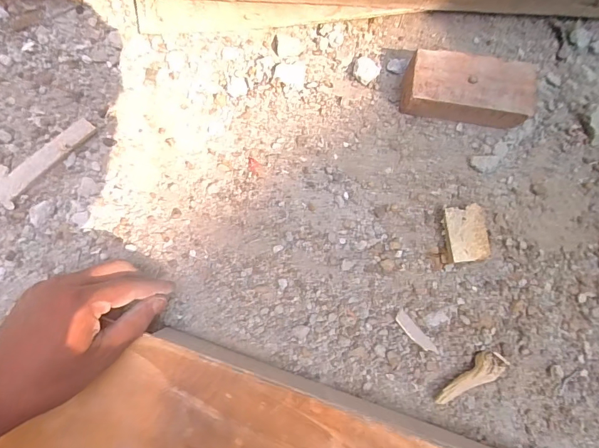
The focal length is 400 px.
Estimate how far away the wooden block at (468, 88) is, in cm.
41.5
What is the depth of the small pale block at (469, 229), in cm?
40.3
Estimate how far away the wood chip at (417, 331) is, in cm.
38.2
